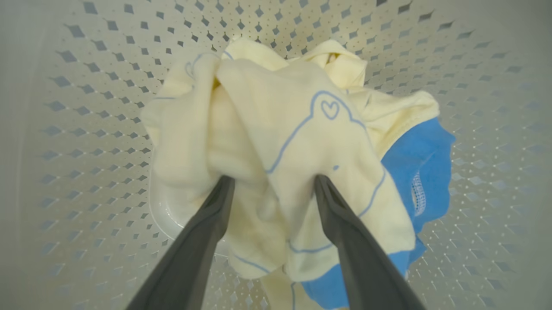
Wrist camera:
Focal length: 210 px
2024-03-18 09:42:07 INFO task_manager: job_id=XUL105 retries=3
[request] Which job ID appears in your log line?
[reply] XUL105
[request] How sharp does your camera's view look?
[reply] Somewhat soft and blurry
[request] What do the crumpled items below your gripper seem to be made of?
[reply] Soft fabric
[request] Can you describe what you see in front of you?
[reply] I'm looking down into a pale basket full of small holes, with crumpled cream and blue cloth at the bottom and two dark gripper fingers above it.
[request] closer to camera: the spot at pixel (394, 17) or the basket @ (77, 129)?
[reply] The spot at pixel (394, 17)
